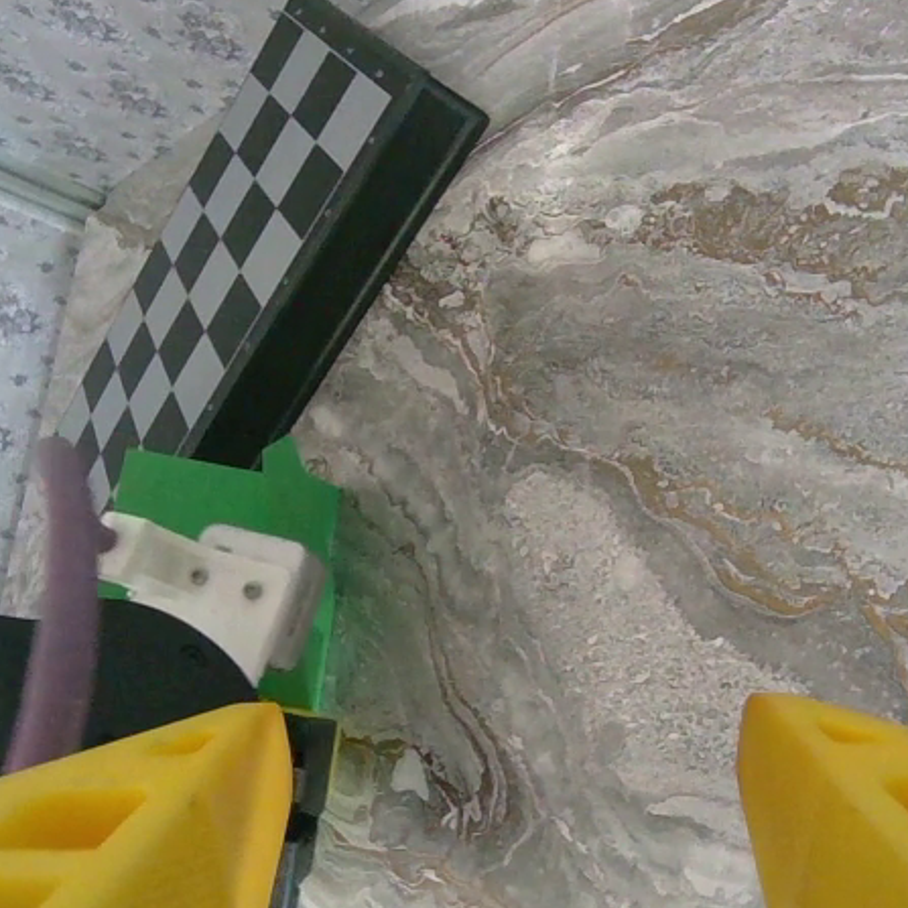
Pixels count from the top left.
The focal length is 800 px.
**Left/right offset of the checkered board @ <240, 214> with respect to the end effector? A rough figure will do.**
Left by 15 cm

**Report the depth value at the checkered board @ <240, 214>. A rough figure will do.**
44 cm

